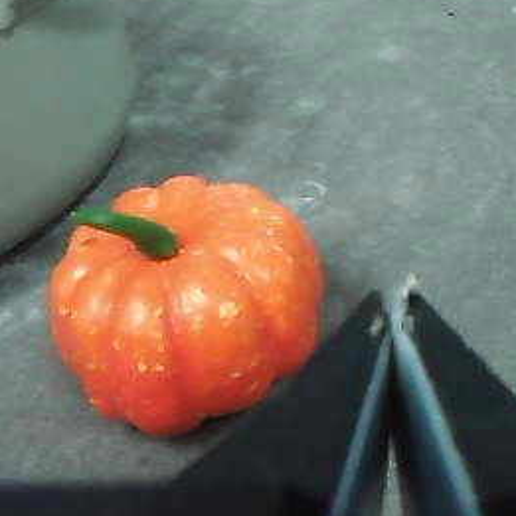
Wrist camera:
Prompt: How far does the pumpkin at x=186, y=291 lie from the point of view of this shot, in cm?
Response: 25.1

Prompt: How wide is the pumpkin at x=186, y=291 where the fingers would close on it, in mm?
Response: 80

